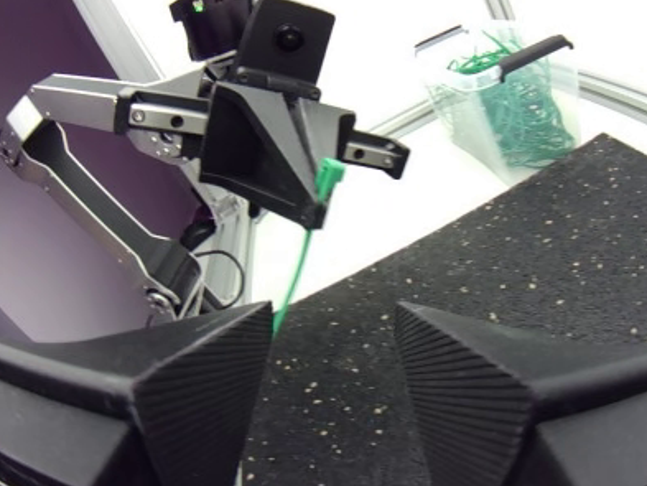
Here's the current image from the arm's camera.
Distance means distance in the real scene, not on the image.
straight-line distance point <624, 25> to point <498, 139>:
31.4 cm
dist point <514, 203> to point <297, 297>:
31.8 cm
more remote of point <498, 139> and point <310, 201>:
point <498, 139>
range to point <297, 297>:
52.6 cm
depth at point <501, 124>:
40.4 cm
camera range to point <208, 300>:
48.7 cm
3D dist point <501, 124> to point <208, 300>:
44.2 cm
